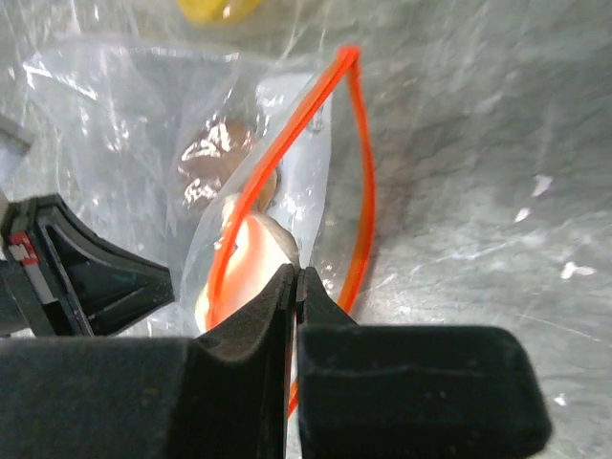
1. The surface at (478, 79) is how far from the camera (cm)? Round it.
17 centimeters.
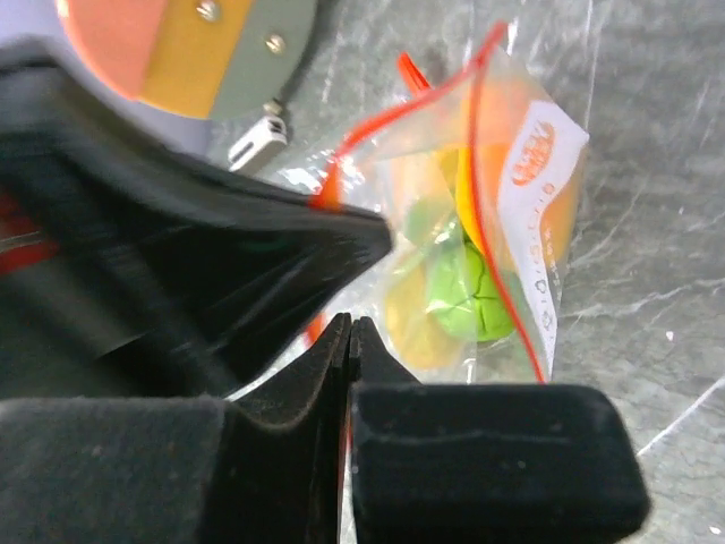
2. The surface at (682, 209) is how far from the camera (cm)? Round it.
27 centimeters.
